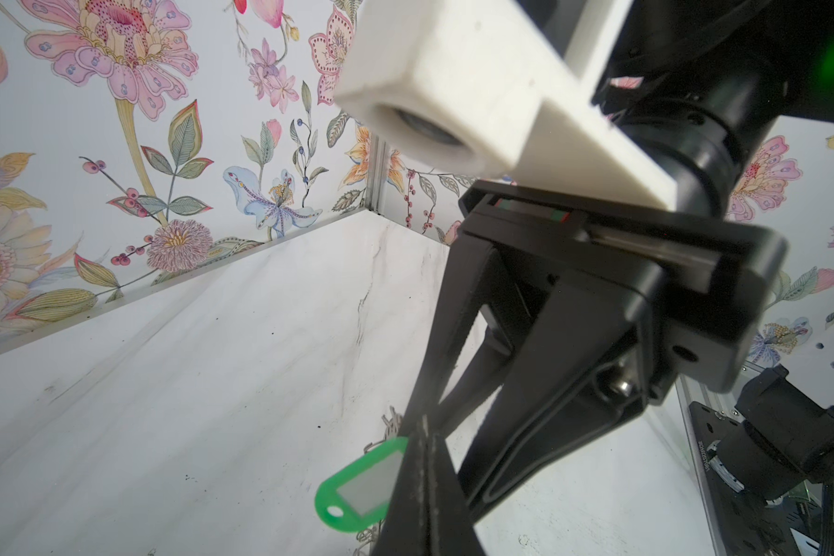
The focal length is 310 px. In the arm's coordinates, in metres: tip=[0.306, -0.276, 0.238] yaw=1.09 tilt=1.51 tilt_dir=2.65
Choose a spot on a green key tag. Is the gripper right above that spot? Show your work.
Green key tag: pixel (377, 467)
Where the gripper would land: (423, 453)
Gap right in the picture ≈ -0.012 m
Gap up in the picture ≈ 0.011 m (measured parallel to the ground, though from here the point appears below the landing spot)
Picture right, in the arm's axes = (cos(yaw), sin(yaw)) = (cos(1.09), sin(1.09)) = (0.462, 0.887)
Picture up, in the arm's axes = (-sin(yaw), cos(yaw)) = (-0.887, 0.462)
Move = gap right * picture right + gap up * picture up = -0.012 * (0.462, 0.887) + 0.011 * (-0.887, 0.462) = (-0.015, -0.006) m
Target = tip + move = (0.306, -0.276) + (-0.015, -0.006) = (0.291, -0.282) m
Length of the move = sqrt((-0.015)^2 + (-0.006)^2) = 0.016 m
Lined up (within 0.02 m)? 0.016 < 0.02, so yes
